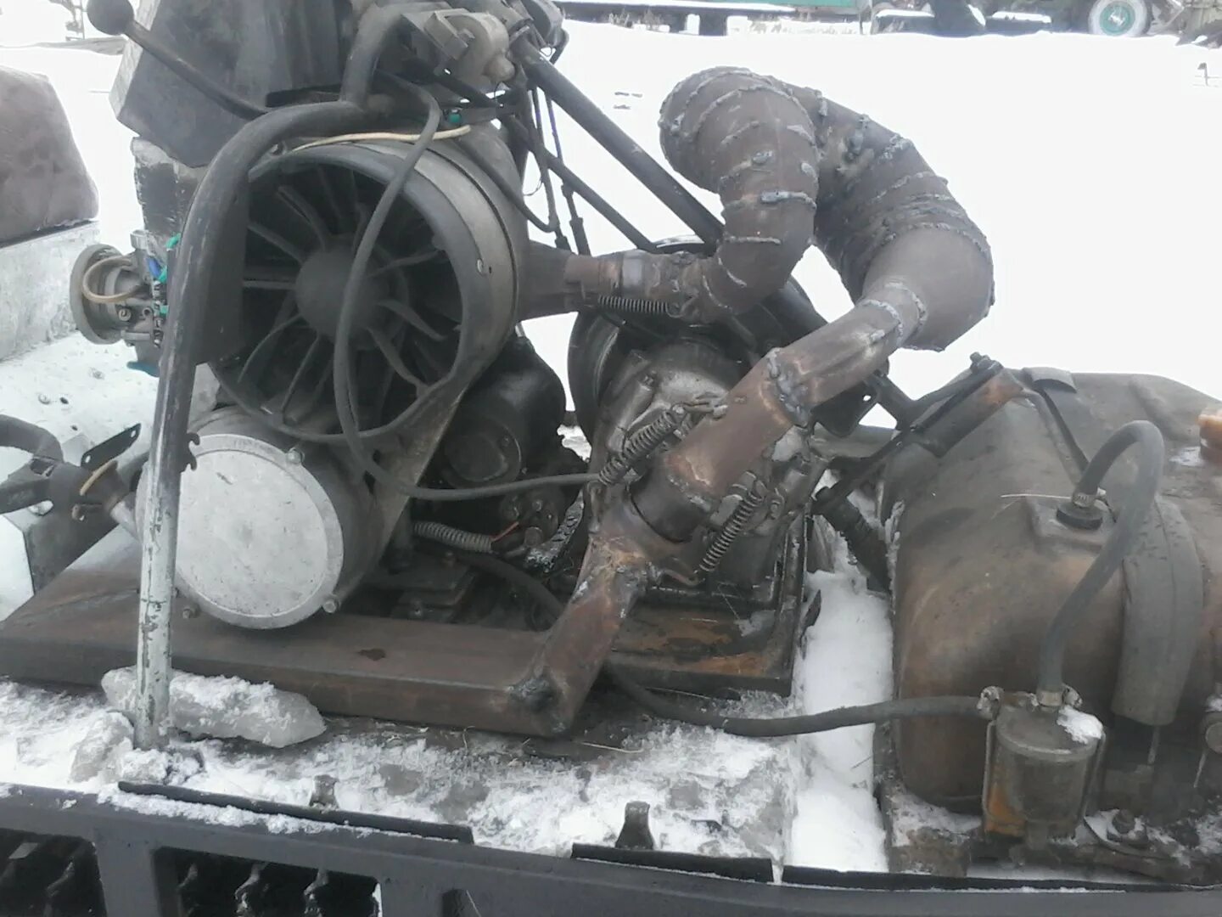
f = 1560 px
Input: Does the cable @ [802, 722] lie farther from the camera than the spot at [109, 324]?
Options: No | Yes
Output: No
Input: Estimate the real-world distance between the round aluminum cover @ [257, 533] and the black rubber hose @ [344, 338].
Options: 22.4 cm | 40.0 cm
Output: 22.4 cm
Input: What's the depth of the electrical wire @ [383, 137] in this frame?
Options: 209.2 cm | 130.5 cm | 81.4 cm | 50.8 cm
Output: 130.5 cm
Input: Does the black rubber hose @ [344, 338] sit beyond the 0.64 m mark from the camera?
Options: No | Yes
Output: Yes
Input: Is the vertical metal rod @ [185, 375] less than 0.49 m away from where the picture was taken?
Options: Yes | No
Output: No
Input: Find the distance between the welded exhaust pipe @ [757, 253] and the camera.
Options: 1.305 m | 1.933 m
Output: 1.305 m
